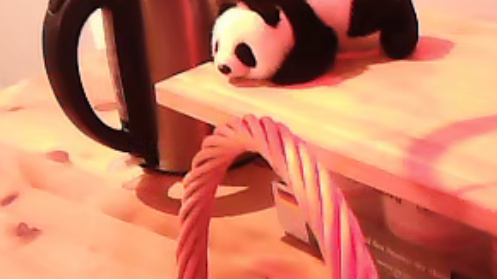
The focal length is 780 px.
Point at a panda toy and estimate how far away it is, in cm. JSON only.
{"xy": [288, 43], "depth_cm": 65.2}
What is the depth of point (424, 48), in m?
0.705
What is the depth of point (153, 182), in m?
0.817
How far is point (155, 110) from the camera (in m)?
0.799
